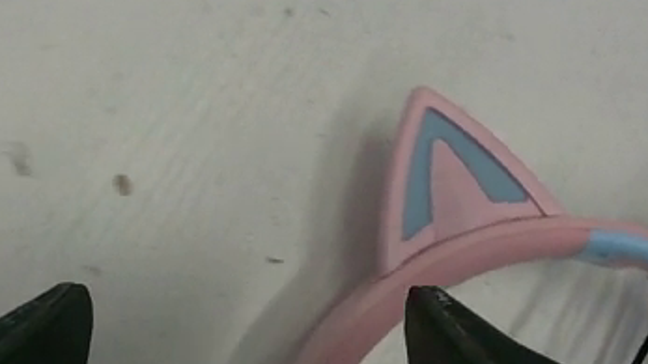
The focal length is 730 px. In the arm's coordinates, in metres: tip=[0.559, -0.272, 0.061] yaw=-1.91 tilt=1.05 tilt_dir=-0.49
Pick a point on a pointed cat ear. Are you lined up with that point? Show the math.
Pointed cat ear: at (458, 182)
Where the gripper would land if it went straight down: (204, 306)
Offset right in the image ~ 0.066 m
Offset up in the image ~ 0.033 m
Image right, in the arm's axes = (cos(yaw), sin(yaw)) = (cos(-1.91), sin(-1.91)) = (-0.333, -0.943)
Image up, in the arm's axes = (-sin(yaw), cos(yaw)) = (0.943, -0.333)
Move = offset right * image right + offset up * image up = 0.066 * (-0.333, -0.943) + 0.033 * (0.943, -0.333) = (0.009, -0.073) m
New position = tip + move = (0.559, -0.272) + (0.009, -0.073) = (0.568, -0.345) m
Length of the move = sqrt(0.009**2 + (-0.073)**2) = 0.074 m
Lined up (within 0.02 m)? 0.074 >= 0.02, so no
